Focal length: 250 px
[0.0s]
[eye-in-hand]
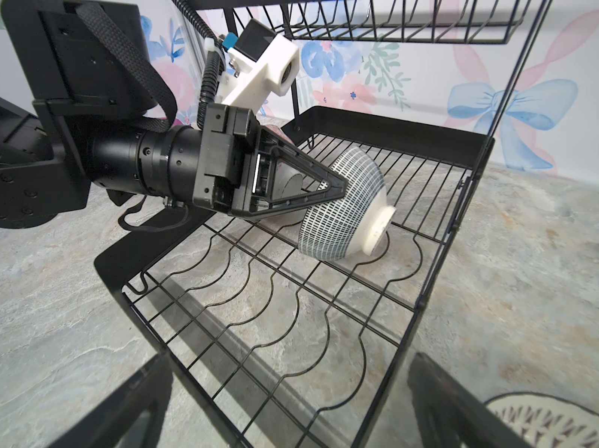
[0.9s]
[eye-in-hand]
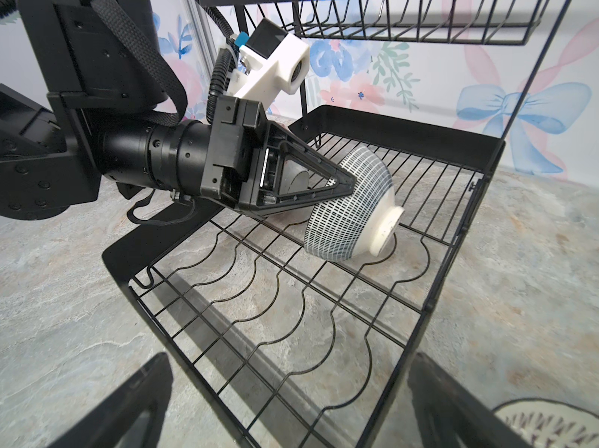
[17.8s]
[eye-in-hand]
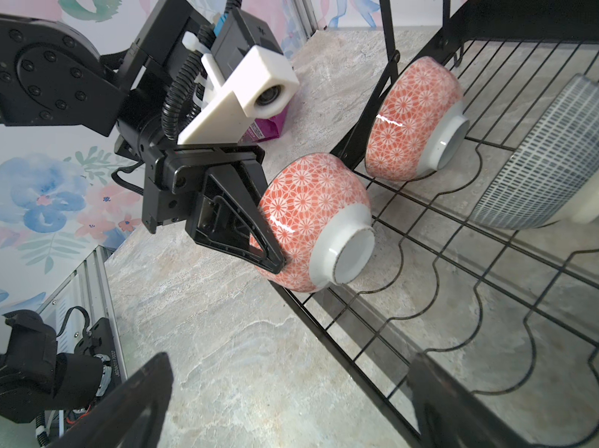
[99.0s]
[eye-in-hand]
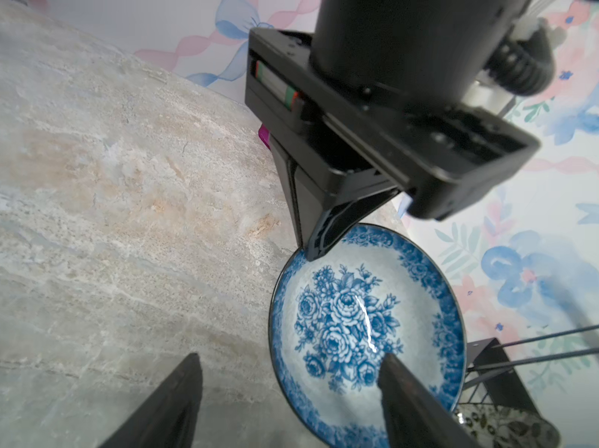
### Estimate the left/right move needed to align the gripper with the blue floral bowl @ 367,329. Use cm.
5.0 centimeters to the right

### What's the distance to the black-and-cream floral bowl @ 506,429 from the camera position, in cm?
25.5 centimeters

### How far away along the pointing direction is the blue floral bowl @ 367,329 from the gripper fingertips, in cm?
6.1 centimeters

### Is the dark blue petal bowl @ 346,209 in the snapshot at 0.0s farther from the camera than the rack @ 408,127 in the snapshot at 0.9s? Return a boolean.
false

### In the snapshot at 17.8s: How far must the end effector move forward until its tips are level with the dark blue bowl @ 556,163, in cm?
9.9 centimeters

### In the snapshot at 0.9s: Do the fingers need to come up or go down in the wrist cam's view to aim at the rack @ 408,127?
up

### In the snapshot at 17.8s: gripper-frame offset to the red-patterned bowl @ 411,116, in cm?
10.3 centimeters to the right, 6.9 centimeters up, 17.6 centimeters forward

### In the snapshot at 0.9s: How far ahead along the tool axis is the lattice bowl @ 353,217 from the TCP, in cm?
12.6 centimeters

